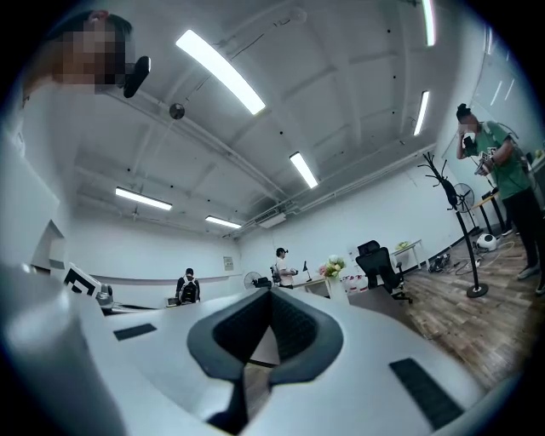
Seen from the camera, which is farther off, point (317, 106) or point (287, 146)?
point (287, 146)

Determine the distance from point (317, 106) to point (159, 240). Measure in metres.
4.79

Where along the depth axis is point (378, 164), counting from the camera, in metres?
2.93

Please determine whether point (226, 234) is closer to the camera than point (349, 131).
No

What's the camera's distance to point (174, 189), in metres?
2.54

